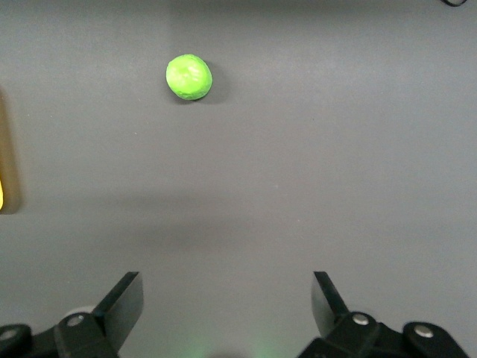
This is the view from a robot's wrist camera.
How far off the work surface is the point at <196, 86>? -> Its height is 5.6 cm.
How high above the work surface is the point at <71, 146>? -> Its height is 0.0 cm.
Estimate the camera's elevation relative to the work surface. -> It's 55.1 cm up.
